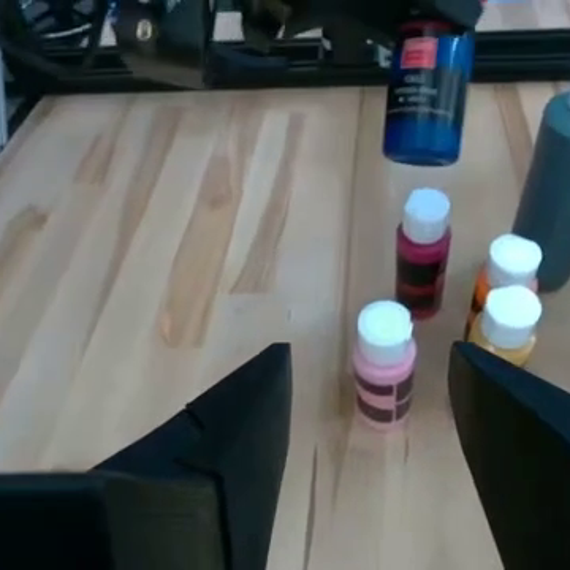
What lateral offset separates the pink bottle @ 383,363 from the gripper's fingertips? right 1.4 centimeters
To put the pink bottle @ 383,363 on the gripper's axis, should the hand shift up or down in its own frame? down
